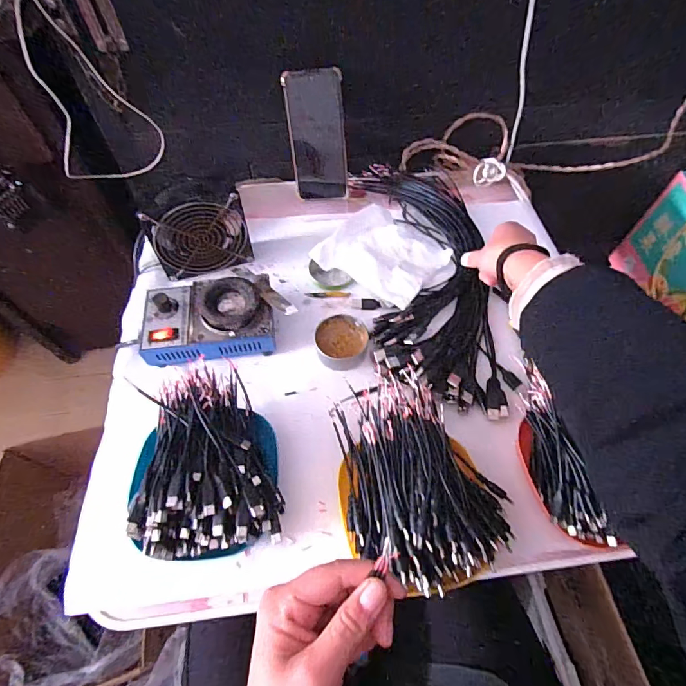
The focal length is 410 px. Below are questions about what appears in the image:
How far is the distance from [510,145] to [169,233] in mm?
532

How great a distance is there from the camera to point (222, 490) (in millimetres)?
347

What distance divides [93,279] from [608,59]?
121.8 centimetres

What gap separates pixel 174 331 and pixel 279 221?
246 millimetres

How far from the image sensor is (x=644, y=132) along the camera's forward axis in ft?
2.113

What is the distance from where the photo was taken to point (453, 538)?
1.076 ft

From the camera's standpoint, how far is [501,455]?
0.432m

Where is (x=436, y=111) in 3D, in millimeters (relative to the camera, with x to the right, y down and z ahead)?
(149, -369, 646)

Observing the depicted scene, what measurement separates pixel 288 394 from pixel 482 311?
27.1 centimetres

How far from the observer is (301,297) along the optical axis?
1.787 ft

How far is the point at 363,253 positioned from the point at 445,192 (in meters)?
0.188

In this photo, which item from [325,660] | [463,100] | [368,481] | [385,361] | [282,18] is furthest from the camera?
[463,100]

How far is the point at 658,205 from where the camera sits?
2.647ft

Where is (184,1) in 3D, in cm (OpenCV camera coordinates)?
(-19.6, -42.1, 50.0)

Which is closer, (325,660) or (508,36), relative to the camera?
(325,660)

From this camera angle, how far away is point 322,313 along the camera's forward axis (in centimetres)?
53.7

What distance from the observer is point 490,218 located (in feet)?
2.096

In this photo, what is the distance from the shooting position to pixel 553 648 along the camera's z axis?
23.15 inches

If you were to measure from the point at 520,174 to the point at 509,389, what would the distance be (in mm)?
399

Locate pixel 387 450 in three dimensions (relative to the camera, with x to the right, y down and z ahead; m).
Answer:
(0.042, 0.102, 0.387)

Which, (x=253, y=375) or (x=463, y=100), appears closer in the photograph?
(x=253, y=375)

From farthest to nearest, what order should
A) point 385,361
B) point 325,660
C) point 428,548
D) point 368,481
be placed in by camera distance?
1. point 385,361
2. point 368,481
3. point 428,548
4. point 325,660

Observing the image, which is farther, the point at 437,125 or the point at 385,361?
the point at 437,125
